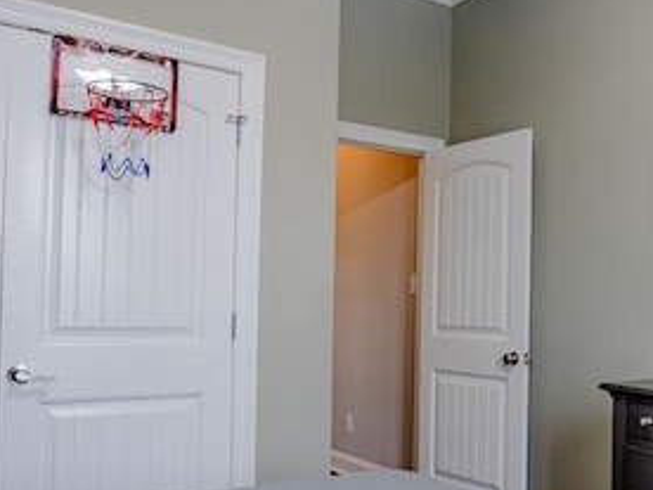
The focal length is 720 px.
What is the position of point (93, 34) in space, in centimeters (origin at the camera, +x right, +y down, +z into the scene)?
(-78, -72, 282)

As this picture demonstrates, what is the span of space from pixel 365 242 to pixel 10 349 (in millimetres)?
2896

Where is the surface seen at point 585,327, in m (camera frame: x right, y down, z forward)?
(1.25, 0.40, 3.31)

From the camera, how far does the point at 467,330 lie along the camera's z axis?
3749 millimetres

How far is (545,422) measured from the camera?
138 inches

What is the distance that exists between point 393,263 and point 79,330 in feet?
8.19

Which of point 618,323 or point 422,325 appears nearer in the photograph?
point 618,323

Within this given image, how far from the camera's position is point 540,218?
3649mm

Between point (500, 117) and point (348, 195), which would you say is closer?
point (500, 117)

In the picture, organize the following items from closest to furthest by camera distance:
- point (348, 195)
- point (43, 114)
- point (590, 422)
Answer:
point (43, 114)
point (590, 422)
point (348, 195)

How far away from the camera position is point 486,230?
368 centimetres

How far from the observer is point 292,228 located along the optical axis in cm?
312

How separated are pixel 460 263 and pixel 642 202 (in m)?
1.08

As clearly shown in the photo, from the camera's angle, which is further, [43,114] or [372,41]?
[372,41]

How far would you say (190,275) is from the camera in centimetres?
292

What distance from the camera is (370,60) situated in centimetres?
412

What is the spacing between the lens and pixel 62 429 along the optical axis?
2.67 metres

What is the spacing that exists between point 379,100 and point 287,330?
5.39 ft

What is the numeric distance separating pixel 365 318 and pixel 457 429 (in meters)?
1.52

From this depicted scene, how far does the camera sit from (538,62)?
3.72 m

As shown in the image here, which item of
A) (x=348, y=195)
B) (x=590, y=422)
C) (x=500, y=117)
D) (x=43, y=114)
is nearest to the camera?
(x=43, y=114)

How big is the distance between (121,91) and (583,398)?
2.36 metres

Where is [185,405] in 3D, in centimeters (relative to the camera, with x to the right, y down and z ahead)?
(-51, 62, 288)
